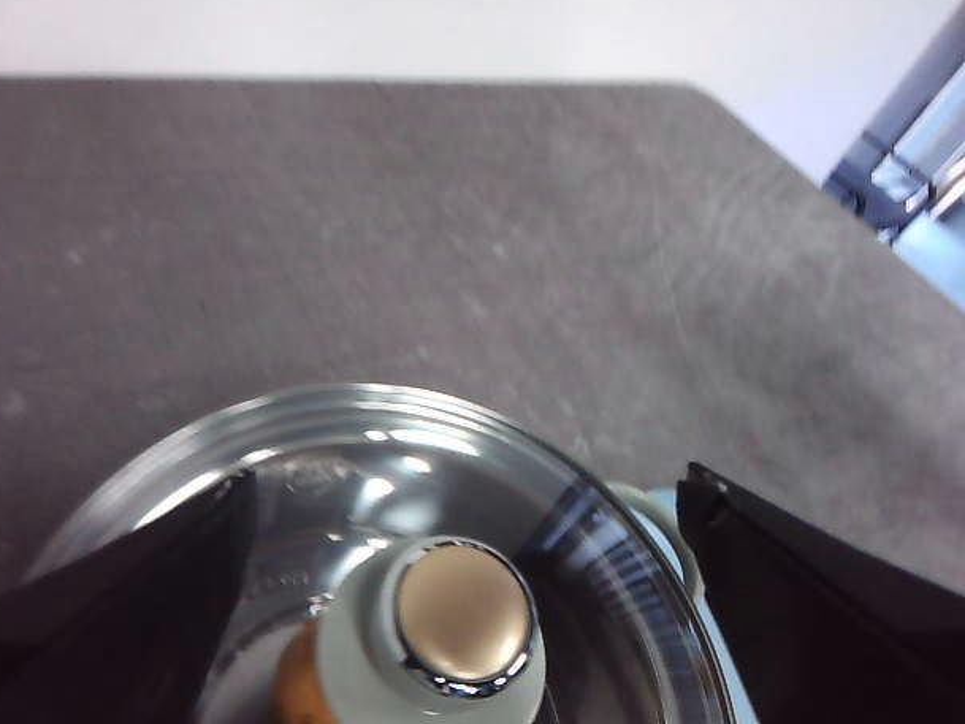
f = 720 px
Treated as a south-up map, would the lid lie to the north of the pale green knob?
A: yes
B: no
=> B: no
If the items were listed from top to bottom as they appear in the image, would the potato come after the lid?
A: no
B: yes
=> B: yes
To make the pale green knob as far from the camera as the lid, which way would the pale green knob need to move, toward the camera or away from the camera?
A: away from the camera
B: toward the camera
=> A: away from the camera
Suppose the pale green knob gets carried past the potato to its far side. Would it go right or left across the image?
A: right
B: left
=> B: left
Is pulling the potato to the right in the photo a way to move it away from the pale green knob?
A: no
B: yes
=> A: no
